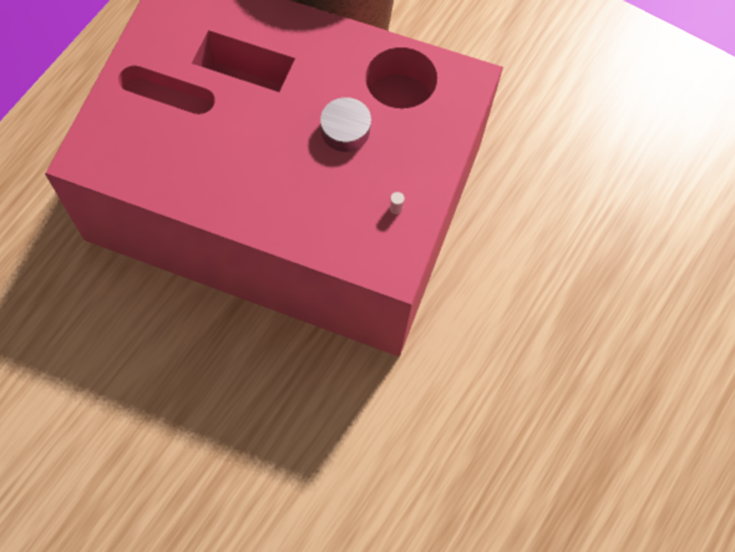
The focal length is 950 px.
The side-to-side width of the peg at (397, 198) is 5 mm.
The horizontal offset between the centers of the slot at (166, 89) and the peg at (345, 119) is 80 mm.
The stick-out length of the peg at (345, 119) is 9 mm.
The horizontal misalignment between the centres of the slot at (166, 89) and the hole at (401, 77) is 101 mm.
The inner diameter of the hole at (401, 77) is 31 mm.
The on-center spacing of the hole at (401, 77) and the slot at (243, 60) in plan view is 69 mm.
